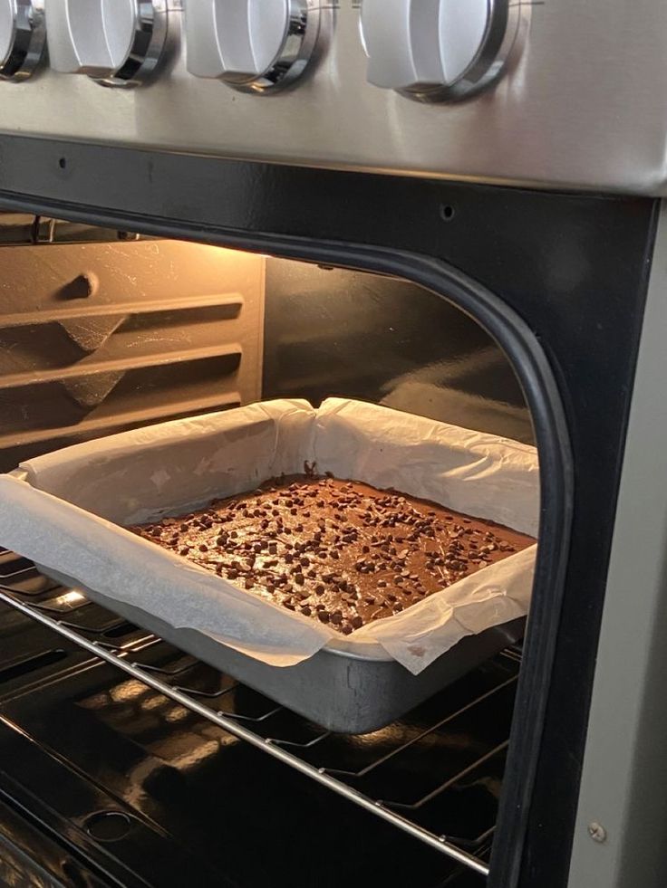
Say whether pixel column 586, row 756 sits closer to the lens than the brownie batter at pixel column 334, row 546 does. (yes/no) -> yes
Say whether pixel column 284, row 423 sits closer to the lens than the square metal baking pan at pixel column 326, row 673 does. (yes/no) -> no
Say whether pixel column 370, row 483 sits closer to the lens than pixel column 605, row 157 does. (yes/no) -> no
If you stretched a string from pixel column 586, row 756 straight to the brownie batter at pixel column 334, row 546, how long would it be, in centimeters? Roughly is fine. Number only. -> 45
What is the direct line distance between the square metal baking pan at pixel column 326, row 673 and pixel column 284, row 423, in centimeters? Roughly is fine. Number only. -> 35
